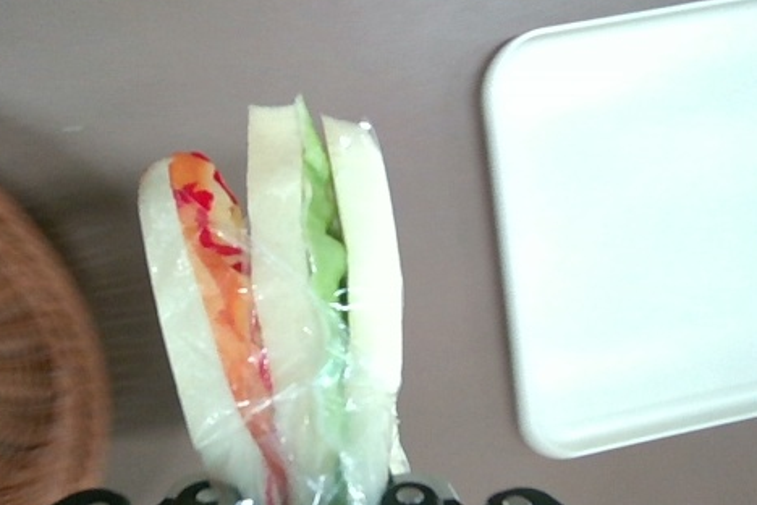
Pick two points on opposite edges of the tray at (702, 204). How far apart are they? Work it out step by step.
Physical size ≈ 27.0 cm
Opposite edges: (677, 6), (725, 423)
Size in the image = √((725 − 677)² + (423 − 6)²) = 420 px
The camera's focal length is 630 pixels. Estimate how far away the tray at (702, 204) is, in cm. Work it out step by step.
Depth = focal length × physical size ÷ size in the image = 630 × 27.0 ÷ 420 = 40.5 cm
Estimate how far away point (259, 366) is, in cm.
11.5
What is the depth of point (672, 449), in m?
0.424
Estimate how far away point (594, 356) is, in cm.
39.5
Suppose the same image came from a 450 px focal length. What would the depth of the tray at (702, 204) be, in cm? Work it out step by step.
Depth = focal length × physical size ÷ size in the image = 450 × 27.0 ÷ 420 = 28.9 cm
